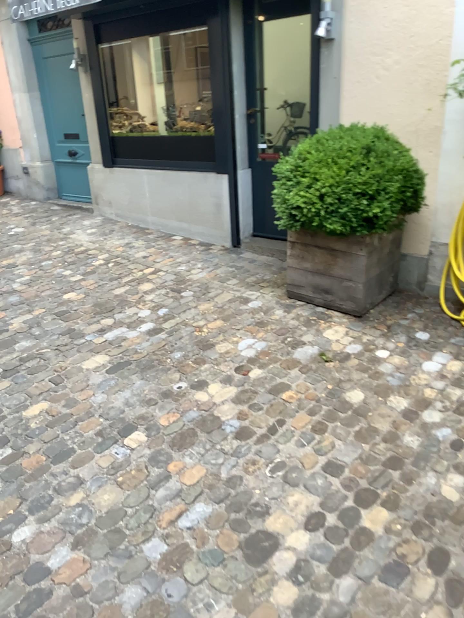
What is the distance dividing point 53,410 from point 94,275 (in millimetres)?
1806

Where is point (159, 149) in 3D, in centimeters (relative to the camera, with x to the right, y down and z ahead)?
(-69, -148, 497)

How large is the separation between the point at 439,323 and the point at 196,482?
78.6 inches

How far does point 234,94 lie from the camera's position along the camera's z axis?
14.1 feet

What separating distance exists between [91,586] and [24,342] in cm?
182

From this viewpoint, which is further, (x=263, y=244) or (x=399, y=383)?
(x=263, y=244)

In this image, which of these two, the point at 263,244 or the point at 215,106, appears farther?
the point at 263,244

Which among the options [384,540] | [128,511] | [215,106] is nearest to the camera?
[384,540]

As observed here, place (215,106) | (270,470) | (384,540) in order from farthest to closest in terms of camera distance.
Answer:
(215,106) > (270,470) > (384,540)

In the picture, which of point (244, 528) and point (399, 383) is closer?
point (244, 528)

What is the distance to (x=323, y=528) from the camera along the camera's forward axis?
181 cm

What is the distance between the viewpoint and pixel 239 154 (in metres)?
4.44

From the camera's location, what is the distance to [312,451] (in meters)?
2.17

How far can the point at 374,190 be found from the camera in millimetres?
2951

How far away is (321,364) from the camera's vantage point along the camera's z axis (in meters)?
2.80

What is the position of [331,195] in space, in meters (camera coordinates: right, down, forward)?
(0.58, -0.62, 2.98)

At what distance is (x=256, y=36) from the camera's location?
4316 millimetres

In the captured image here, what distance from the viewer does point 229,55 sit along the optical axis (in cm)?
420

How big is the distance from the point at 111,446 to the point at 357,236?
6.16 feet

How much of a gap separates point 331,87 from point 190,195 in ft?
5.53

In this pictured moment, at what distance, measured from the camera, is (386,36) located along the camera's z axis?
330 cm

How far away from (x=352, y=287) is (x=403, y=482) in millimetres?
1483

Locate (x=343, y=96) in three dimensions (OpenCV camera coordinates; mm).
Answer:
(788, -1446, 3592)
